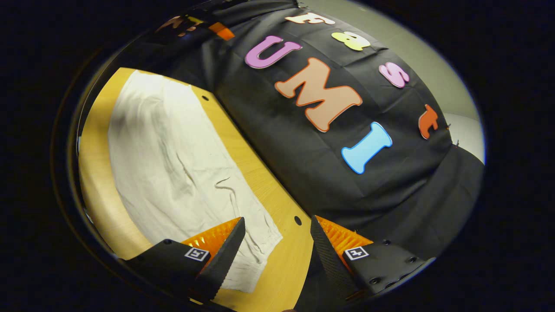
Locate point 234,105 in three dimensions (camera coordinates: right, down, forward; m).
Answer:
(-0.276, -0.386, 0.782)

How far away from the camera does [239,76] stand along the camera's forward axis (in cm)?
69.9

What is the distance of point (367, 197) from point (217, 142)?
788 mm

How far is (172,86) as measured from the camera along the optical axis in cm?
50.4

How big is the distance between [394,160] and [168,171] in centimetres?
91.6

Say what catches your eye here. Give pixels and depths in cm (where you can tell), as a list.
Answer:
- black booth wall (303, 173): 68.1 cm
- cream trousers (173, 164): 24.8 cm
- wooden bench (99, 190)

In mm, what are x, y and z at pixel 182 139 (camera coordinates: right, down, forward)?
(-298, -71, 352)

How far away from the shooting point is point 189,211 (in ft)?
0.74

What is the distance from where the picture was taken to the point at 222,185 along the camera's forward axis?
377 mm

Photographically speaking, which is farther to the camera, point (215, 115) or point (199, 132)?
point (215, 115)

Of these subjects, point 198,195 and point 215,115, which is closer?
point 198,195

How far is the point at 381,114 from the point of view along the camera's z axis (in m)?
0.51

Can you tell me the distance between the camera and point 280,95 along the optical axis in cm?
67.7

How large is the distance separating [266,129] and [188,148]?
1.535ft

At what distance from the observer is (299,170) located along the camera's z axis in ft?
2.25

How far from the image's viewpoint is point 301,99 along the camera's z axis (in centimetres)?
65.0

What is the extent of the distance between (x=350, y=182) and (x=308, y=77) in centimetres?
64.6

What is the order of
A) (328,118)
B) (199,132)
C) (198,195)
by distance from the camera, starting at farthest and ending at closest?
1. (328,118)
2. (199,132)
3. (198,195)
